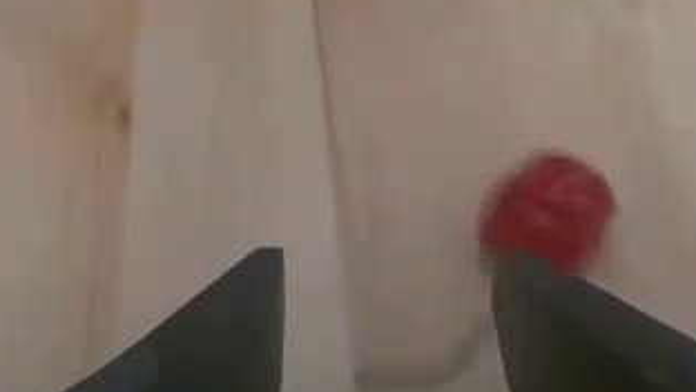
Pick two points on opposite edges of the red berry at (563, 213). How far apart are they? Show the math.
Physical size ≈ 2.1 cm
Edges: (492, 198), (607, 223)
Size in the image = √((607 − 492)² + (223 − 198)²) = 118 px
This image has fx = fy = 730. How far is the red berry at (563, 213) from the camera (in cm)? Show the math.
Distance = focal length × physical size ÷ size in the image = 730 × 2.1 ÷ 118 = 13.0 cm
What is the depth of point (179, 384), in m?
0.065
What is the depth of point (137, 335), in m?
0.142
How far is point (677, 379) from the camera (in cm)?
6.6
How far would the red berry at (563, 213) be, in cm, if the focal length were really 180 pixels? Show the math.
Distance = focal length × physical size ÷ size in the image = 180 × 2.1 ÷ 118 = 3.2 cm
